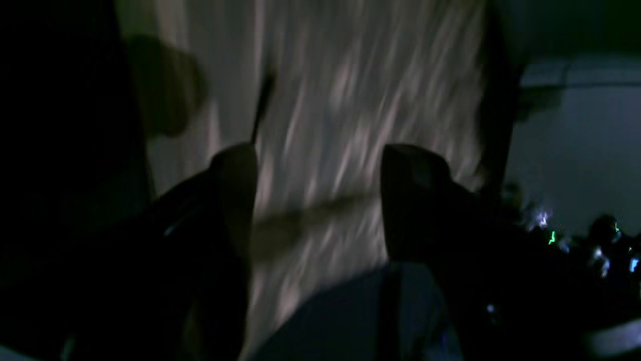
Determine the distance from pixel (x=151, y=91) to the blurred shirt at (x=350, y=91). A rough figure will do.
Straight line: 6 inches.
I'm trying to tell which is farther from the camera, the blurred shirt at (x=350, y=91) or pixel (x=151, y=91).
The blurred shirt at (x=350, y=91) is further.
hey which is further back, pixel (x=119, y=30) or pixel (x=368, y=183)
It's pixel (x=368, y=183).
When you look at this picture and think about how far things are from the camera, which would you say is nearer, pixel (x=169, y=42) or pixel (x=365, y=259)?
Pixel (x=169, y=42) is nearer.
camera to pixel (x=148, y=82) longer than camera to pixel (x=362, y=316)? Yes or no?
no
